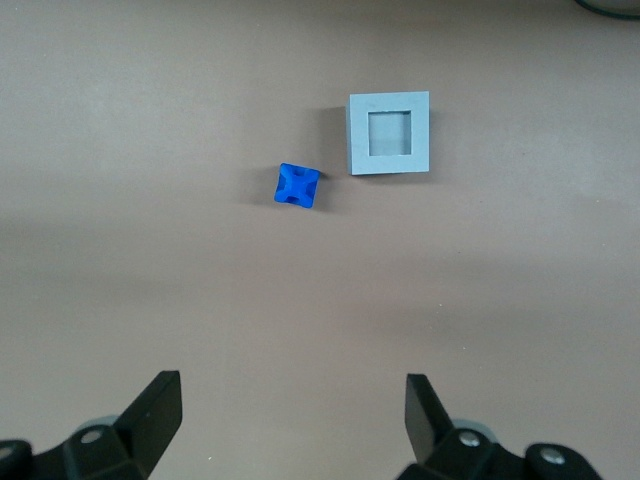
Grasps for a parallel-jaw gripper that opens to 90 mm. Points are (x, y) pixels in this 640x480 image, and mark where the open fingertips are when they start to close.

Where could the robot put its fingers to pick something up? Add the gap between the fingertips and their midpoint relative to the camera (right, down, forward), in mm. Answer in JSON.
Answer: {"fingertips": [[271, 179], [324, 191]], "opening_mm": 66, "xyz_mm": [-33, -68, 471]}

